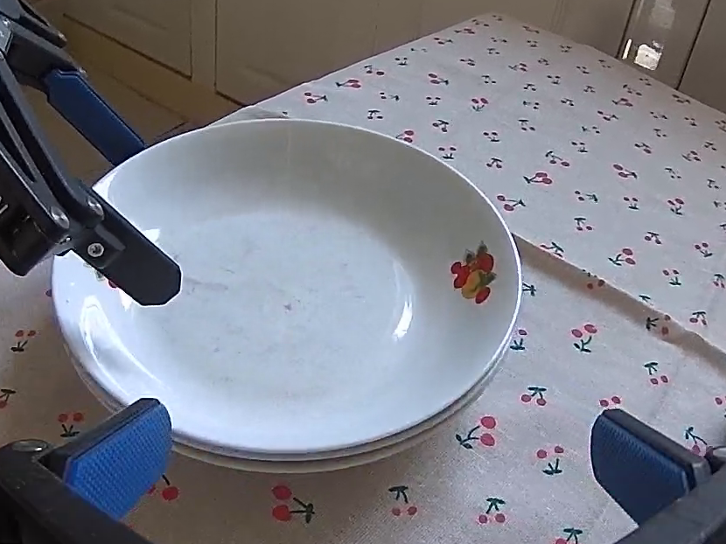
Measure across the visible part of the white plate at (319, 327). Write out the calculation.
Physical size ≈ 17.3 cm
Edge pixels: (52, 289), (520, 289)
Apparent size = 520 - 52 = 468 px
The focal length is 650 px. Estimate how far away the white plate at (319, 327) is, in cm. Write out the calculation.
Depth = focal length × physical size / apparent size = 650 × 17.3 / 468 = 24.0 cm
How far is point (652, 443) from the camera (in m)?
0.106
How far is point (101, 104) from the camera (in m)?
0.259
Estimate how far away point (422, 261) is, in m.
0.287
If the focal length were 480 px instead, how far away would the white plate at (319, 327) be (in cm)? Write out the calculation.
Depth = focal length × physical size / apparent size = 480 × 17.3 / 468 = 17.7 cm
